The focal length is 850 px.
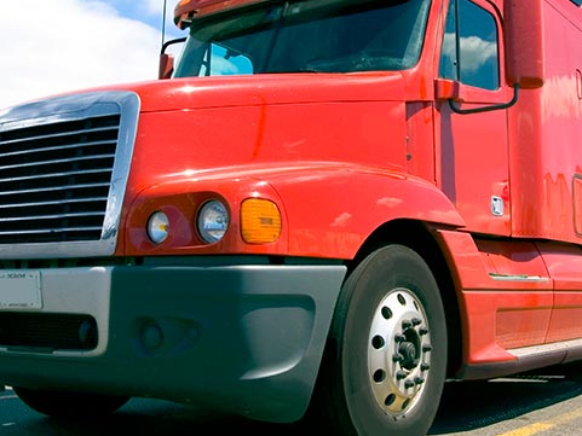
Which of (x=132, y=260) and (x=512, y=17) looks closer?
(x=132, y=260)

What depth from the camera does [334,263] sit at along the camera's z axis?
152 inches

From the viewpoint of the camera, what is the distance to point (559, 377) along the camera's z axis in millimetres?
8156

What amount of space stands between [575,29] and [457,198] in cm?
281

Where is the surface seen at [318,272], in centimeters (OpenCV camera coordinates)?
(12, 24, 373)

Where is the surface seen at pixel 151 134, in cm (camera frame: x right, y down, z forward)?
(-62, -37, 386)

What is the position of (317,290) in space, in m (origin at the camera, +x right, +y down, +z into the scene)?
(0.12, 0.31, 3.72)

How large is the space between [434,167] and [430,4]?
3.15 feet

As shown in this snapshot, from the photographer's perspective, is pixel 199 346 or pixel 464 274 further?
pixel 464 274

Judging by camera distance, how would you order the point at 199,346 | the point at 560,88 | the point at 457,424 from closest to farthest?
the point at 199,346, the point at 457,424, the point at 560,88

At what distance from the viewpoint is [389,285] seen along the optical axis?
4.11 metres

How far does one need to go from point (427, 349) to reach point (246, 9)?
98.1 inches

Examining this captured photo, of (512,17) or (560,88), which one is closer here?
(512,17)

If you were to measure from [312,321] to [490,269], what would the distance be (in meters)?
1.80

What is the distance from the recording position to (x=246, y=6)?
5.42 m

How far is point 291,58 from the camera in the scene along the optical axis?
4.97 metres

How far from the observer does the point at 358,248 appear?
12.9 ft

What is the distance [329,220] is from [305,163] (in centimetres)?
40

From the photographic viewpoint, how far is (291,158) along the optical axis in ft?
13.5

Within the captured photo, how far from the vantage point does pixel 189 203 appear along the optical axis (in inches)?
141

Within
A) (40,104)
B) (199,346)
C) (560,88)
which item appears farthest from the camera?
(560,88)

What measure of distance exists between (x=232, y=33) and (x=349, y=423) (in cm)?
272

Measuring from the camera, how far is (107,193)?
3820 millimetres
